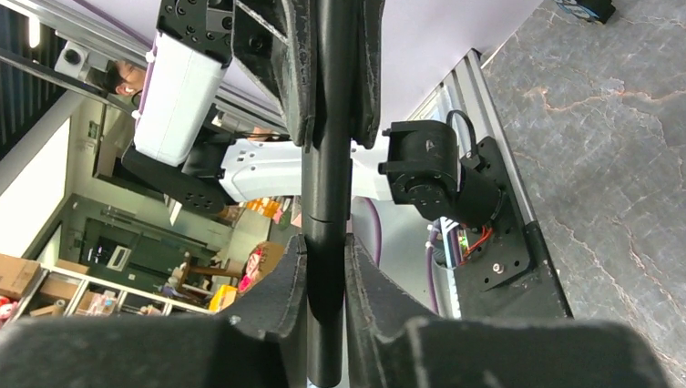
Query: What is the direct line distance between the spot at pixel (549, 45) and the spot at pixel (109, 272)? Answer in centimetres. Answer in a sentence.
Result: That's roughly 439 cm.
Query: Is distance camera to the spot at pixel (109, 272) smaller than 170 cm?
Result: No.
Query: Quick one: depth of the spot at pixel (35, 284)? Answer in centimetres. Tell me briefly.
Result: Roughly 325 cm.
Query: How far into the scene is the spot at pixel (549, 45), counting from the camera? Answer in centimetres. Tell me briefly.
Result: 49 cm from the camera.
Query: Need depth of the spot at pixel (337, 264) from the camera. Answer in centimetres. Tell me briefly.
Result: Somewhere near 13 cm.
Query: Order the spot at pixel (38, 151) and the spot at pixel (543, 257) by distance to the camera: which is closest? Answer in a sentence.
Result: It looks like the spot at pixel (543, 257) is nearer.
